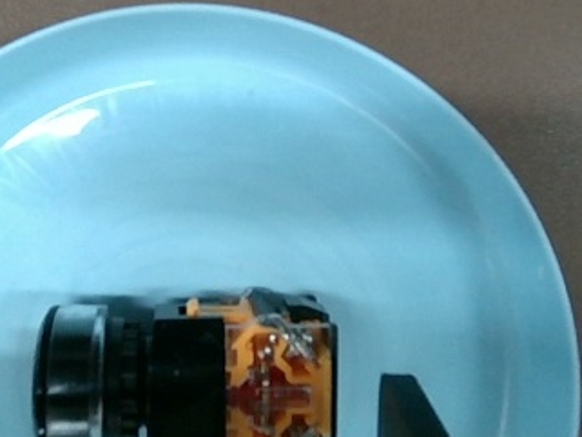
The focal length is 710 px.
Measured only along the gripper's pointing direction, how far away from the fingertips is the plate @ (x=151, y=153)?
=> About 0.7 in
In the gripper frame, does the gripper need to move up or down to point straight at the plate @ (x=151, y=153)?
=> Up
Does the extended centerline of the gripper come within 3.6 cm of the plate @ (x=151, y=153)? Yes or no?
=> No
